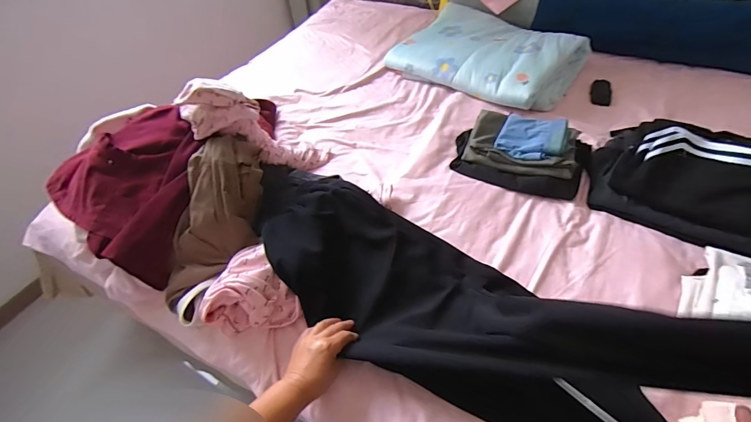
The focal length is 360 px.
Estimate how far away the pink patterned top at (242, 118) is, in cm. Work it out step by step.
Edge pixels: (174, 100), (329, 152)
Physical span: about 39.0 cm
Span in pixels = sqrt((329 - 174)^2 + (152 - 100)^2) = 163 px
Distance from the camera = focal length * physical span / span in pixels = 360 * 39.0 / 163 = 86.1 cm
